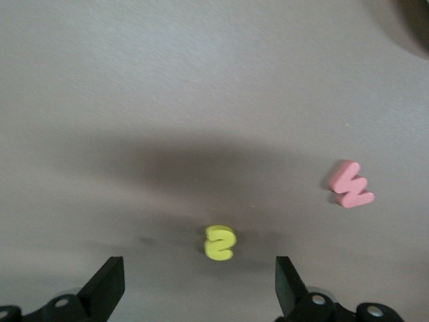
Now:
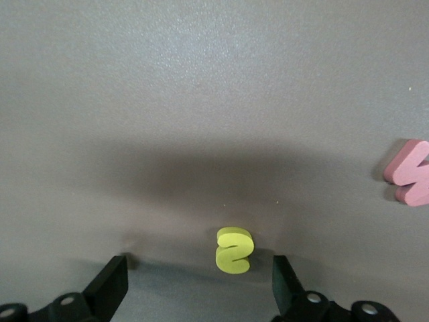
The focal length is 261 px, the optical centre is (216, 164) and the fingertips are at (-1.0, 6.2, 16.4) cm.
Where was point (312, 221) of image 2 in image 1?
[278, 219]
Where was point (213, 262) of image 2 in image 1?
[203, 252]
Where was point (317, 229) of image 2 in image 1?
[281, 225]
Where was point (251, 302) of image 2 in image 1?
[232, 281]
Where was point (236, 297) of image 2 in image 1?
[220, 278]
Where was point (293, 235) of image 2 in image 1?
[265, 231]
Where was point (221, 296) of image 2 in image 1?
[209, 278]
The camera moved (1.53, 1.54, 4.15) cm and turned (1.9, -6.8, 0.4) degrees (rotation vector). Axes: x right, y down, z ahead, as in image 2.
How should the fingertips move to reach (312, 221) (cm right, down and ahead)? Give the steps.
Match in image 1: (278, 219)
Lens distortion: small
Without the rotation = (278, 219) rotated by (-1.9, 6.8, -0.4) degrees = (313, 230)
Disparity in y = 230 - 221 = 9 px, too small to triangulate
Estimated depth ≈ 14.5 cm
Right of the camera = (x - centre x) × depth / focal length = (312 - 216) × 14.5 / 261 = 5.3 cm
Down from the camera = (y - centre y) × depth / focal length = (221 - 164) × 14.5 / 261 = 3.2 cm
From the fingertips = (right, down, depth) - fingertips = (5.3, 3.2, 14.5) - (-1.0, 6.2, 16.4) = (6.3, -3.0, -1.9) cm
If I closed now, would that point be between the fingertips? no
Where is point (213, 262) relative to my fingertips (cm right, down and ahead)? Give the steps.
Match in image 1: (203, 252)
Lens distortion: small
Without the rotation = (203, 252) rotated by (-1.9, 6.8, -0.4) degrees = (235, 262)
Disparity in x = 235 - 213 = 22 px
Pixels from centre = 235 - 216 = 19 px
Depth = (focal length × move right - pixels from centre × move ahead) / disparity = (261 × 1.53 - 19 × 4.15) / 22 = (399.33 - 78.85) / 22 = 320.48 / 22 = 14.6 cm
Right of the camera = (x - centre x) × depth / focal length = (213 - 216) × 14.6 / 261 = -0.2 cm
Down from the camera = (y - centre y) × depth / focal length = (262 - 164) × 14.6 / 261 = 5.5 cm
From the fingertips = (right, down, depth) - fingertips = (-0.2, 5.5, 14.6) - (-1.0, 6.2, 16.4) = (0.8, -0.7, -1.8) cm
If I closed now, would that point be between the fingertips? yes
